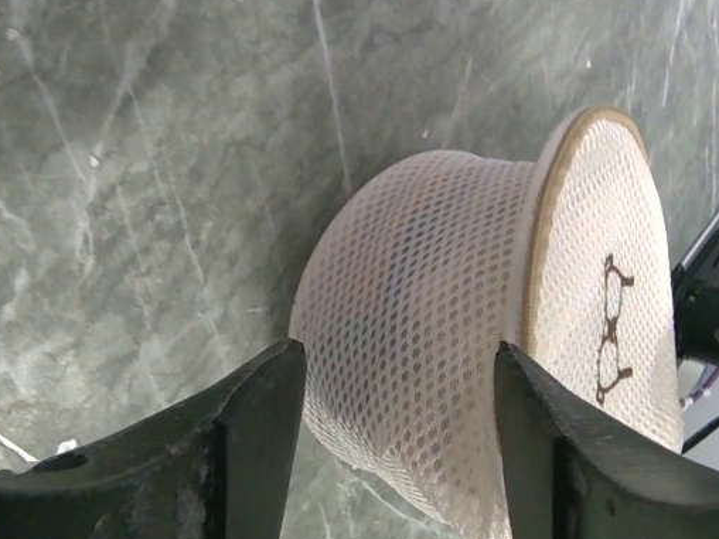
How far off is the spot at <286, 72> from whoever took this picture, in millimeters? A rough figure will do. Reply in plain English.

Close to 248mm.

How far off is the spot at <106, 378> from whoever took this picture, in millimeters? A rough figure will do. Reply in plain English.

Close to 235mm.

How far off is the spot at <249, 491> from whoever took this picture, in millimeters? A rough figure will do. Reply in plain English.

Close to 103mm.

How far off is the spot at <715, 99> from whoever took this picture, in millimeters? A rough figure will do. Reply in plain English.

Close to 459mm.

How far off is the spot at <658, 396> from whoever took this picture, in millimeters? A rough figure will do. Reply in plain English.

Close to 253mm.

